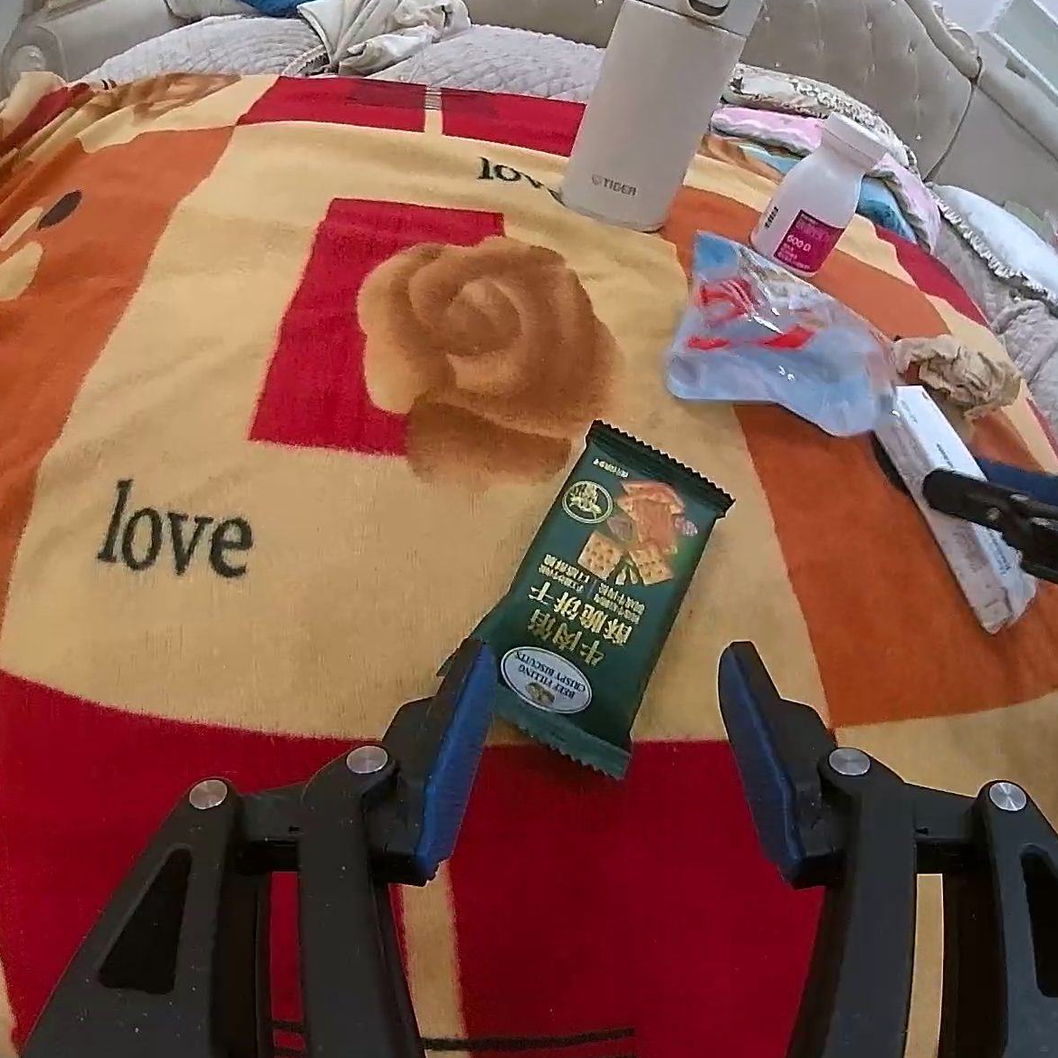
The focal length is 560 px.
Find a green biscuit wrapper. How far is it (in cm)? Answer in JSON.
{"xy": [605, 584], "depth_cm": 15.0}
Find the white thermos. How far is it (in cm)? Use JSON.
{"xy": [660, 86], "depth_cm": 20.4}
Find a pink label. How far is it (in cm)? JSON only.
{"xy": [807, 243], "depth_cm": 29.4}
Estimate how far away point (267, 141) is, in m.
0.230
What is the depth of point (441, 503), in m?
0.160
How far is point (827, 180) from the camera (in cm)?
26.3
